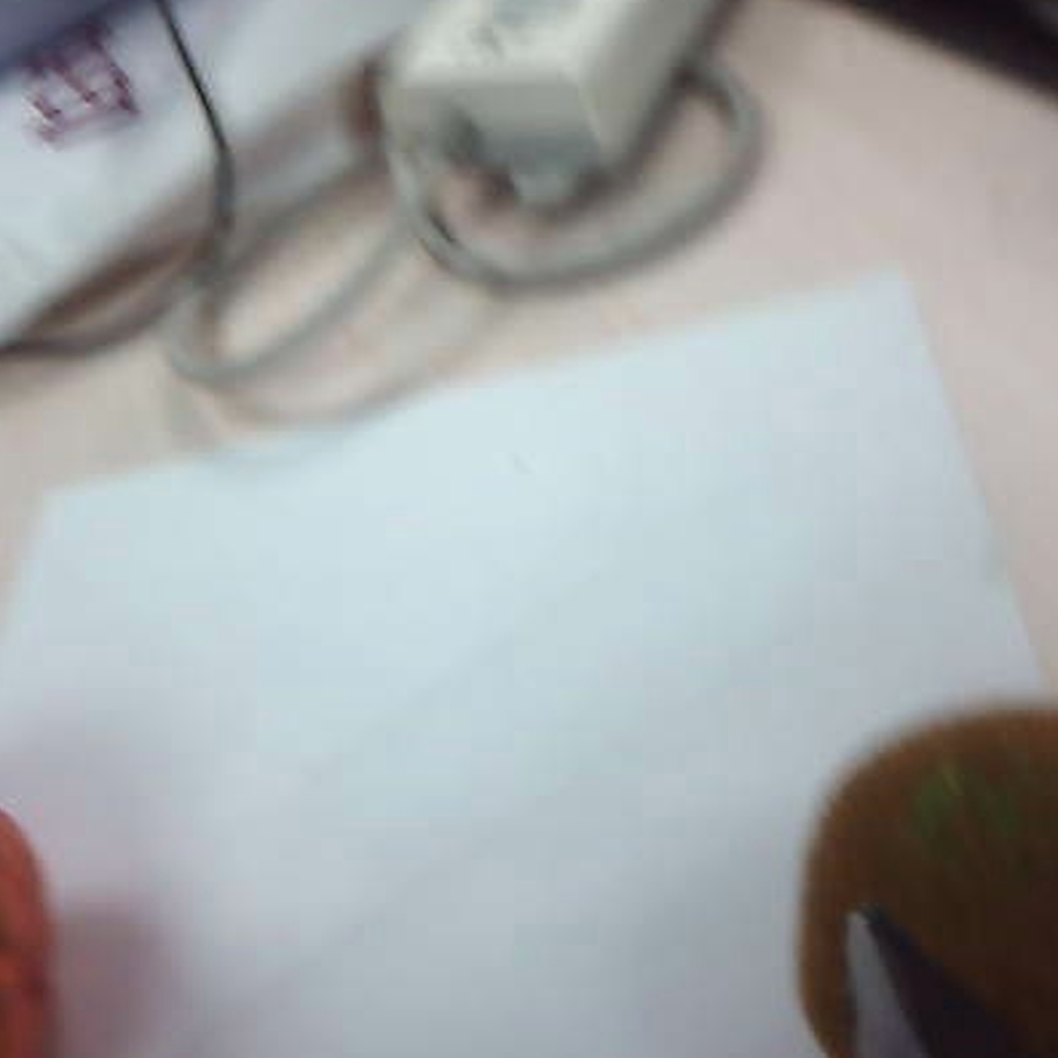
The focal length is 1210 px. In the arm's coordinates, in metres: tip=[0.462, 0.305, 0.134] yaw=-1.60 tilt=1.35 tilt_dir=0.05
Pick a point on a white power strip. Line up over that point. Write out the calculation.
White power strip: at (534, 76)
Going straight down, the gripper lands: below the image
Error right in the image: about 0.000 m
Error up in the image: about 0.216 m
Image right, in the arm's axes = (cos(yaw), sin(yaw)) = (cos(-1.60), sin(-1.60)) = (-0.029, -1.000)
Image up, in the arm's axes = (-sin(yaw), cos(yaw)) = (1.000, -0.029)
Move = error right * image right + error up * image up = 0.000 * (-0.029, -1.000) + 0.216 * (1.000, -0.029) = (0.216, -0.006) m
Target = tip + move = (0.462, 0.305) + (0.216, -0.006) = (0.678, 0.299) m
Distance to move = sqrt(0.216^2 + (-0.006)^2) = 0.216 m
Already lined up (within 0.02 m)? 0.216 >= 0.02, so no
